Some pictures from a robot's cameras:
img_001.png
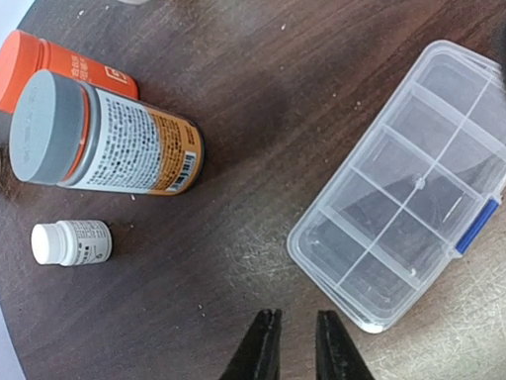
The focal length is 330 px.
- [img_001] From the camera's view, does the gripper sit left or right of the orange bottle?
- Right.
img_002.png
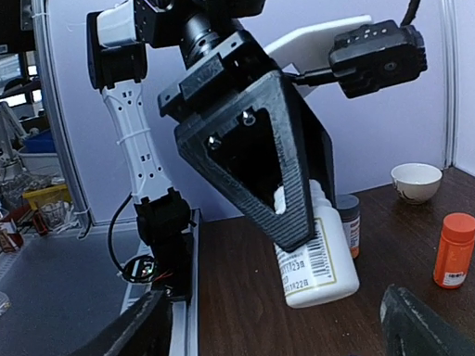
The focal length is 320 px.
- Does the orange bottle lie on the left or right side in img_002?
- Right.
